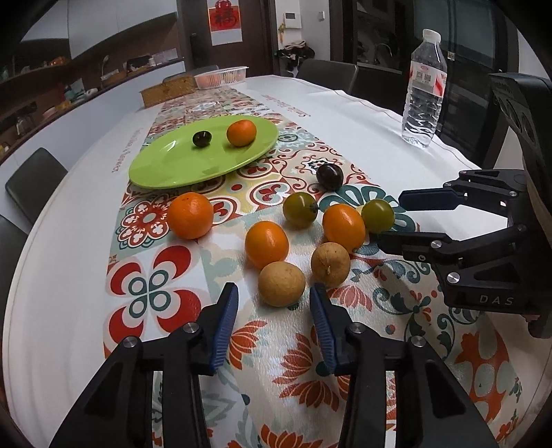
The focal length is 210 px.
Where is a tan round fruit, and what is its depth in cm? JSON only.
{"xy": [282, 283], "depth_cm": 11.7}
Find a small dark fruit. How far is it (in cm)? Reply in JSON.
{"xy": [201, 139], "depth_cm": 27.1}
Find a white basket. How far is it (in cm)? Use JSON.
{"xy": [221, 77], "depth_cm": 74.6}
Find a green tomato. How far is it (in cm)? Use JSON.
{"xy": [378, 216], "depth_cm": 14.9}
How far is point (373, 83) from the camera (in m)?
1.615
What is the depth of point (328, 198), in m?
0.196
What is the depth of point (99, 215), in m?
0.212
